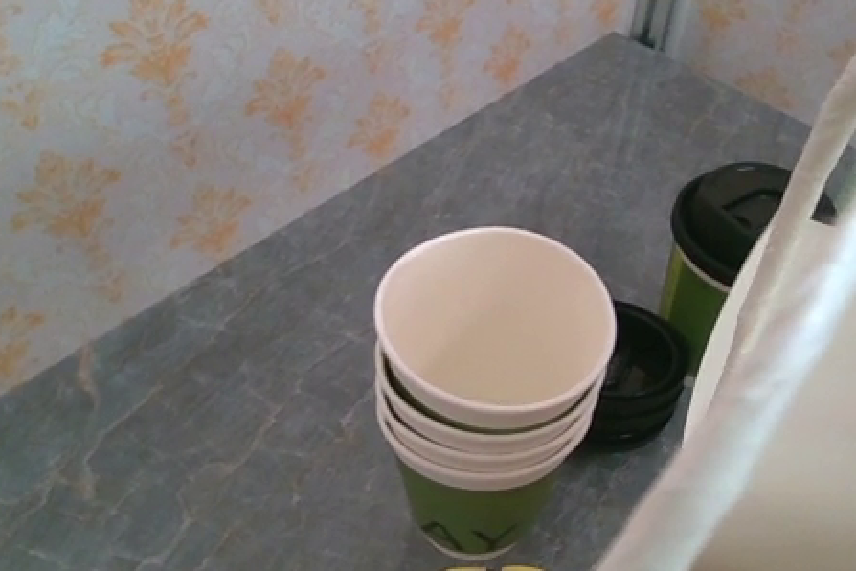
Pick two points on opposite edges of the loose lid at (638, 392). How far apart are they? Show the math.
True size ≈ 7.9 cm
Edge pixels: (628, 445), (654, 312)
Apparent size = sqrt((654 - 628)^2 + (445 - 312)^2) = 136 px
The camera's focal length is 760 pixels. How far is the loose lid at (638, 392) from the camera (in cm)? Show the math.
Depth = focal length * true size / apparent size = 760 * 7.9 / 136 = 44.1 cm
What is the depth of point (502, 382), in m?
0.280
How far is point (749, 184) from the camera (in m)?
0.390
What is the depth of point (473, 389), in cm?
28.0
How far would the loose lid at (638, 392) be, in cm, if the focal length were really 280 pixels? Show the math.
Depth = focal length * true size / apparent size = 280 * 7.9 / 136 = 16.3 cm
